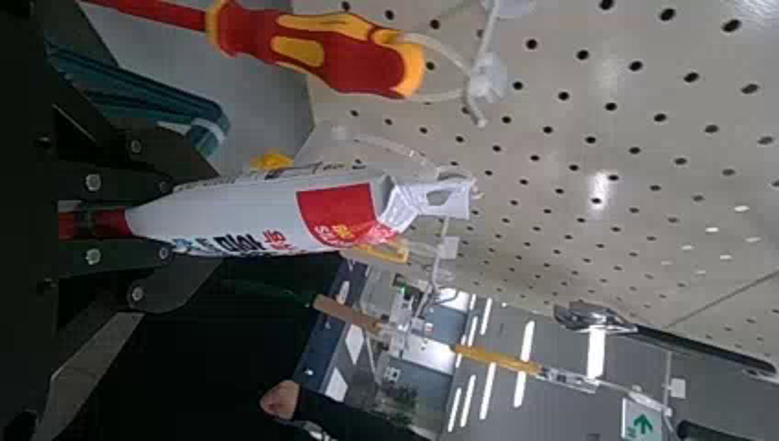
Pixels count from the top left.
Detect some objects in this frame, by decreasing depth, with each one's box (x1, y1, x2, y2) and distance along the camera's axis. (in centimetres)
teal plastic object: [46, 42, 230, 158]; 24.4 cm
white plastic hook: [402, 0, 535, 127]; 17.2 cm
red yellow screwdriver: [85, 0, 424, 99]; 16.5 cm

